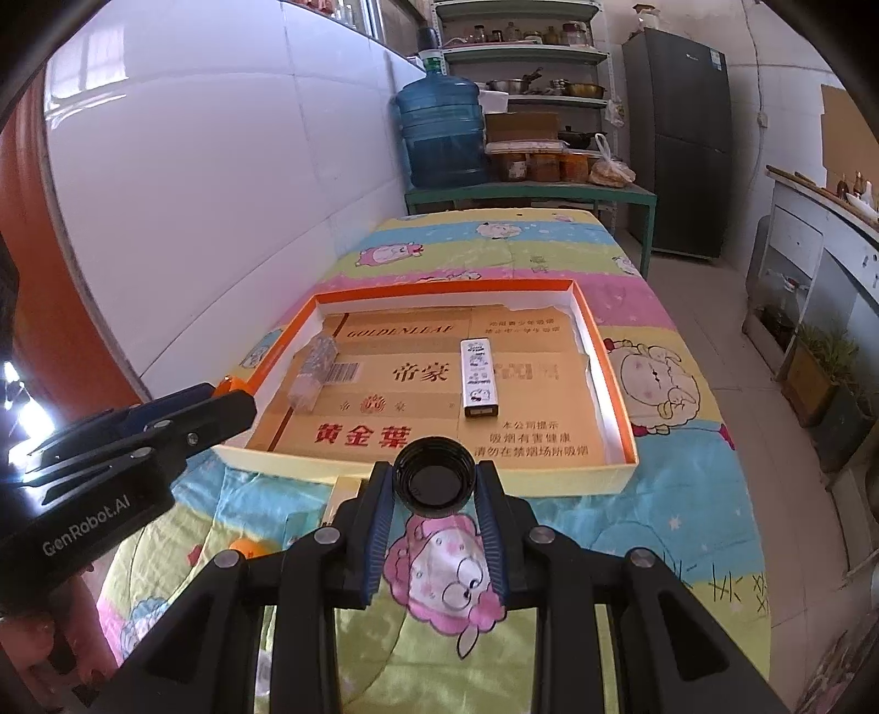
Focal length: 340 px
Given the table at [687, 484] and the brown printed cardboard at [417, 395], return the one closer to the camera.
the table
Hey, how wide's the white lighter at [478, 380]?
2.5 centimeters
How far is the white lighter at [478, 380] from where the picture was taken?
25.5 centimeters
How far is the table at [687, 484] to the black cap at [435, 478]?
18.0 centimeters
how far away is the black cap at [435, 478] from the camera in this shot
12.2 centimeters
